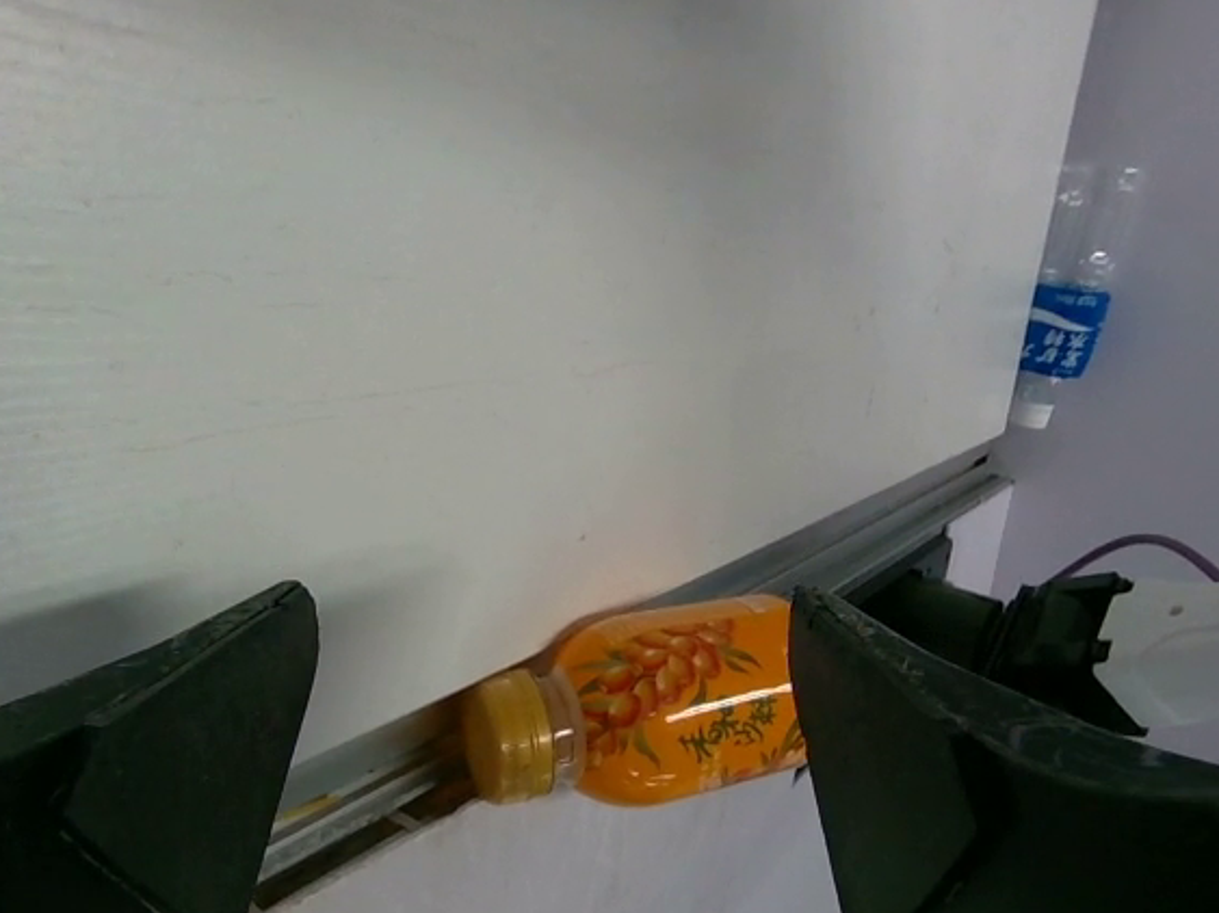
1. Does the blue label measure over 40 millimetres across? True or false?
true
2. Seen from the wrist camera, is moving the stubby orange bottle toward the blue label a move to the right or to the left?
right
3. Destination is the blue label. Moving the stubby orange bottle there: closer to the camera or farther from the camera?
farther
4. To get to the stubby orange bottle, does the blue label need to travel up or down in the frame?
down
